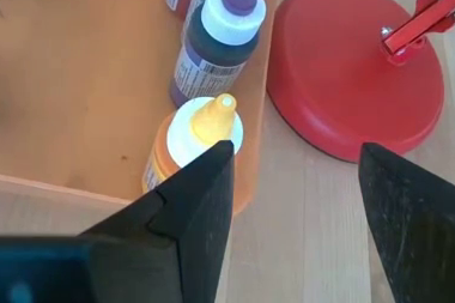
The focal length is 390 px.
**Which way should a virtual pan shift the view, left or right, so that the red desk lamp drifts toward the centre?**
right

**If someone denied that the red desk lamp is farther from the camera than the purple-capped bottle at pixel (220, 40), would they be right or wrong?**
wrong

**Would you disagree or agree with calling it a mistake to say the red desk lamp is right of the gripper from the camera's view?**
disagree

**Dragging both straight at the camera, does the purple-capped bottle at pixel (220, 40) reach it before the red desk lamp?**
yes

